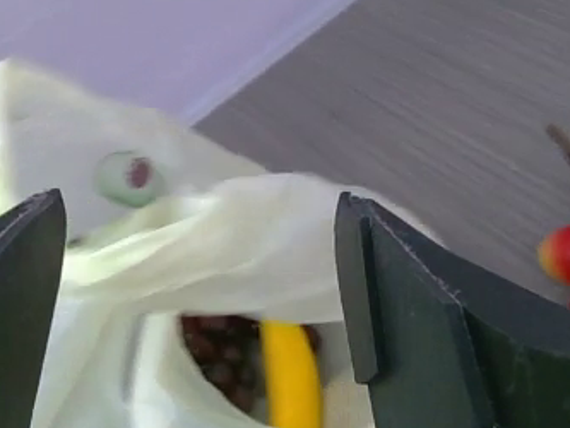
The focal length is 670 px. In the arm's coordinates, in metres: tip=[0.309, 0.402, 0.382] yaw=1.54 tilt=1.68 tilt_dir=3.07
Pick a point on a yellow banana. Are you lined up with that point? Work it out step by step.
Yellow banana: pixel (290, 375)
Where the gripper would land if lowered vertically: below the image
Error right in the image ≈ -0.061 m
Error up in the image ≈ 0.122 m
Image right, in the arm's axes = (cos(yaw), sin(yaw)) = (cos(1.54), sin(1.54)) = (0.031, 1.000)
Image up, in the arm's axes = (-sin(yaw), cos(yaw)) = (-1.000, 0.031)
Move = error right · image right + error up · image up = -0.061 · (0.031, 1.000) + 0.122 · (-1.000, 0.031) = (-0.124, -0.057) m
Goal = tip + move = (0.309, 0.402) + (-0.124, -0.057) = (0.185, 0.345) m
Distance to move = √((-0.124)² + (-0.057)²) = 0.136 m
Lined up (within 0.02 m)? 0.136 ≥ 0.02, so no
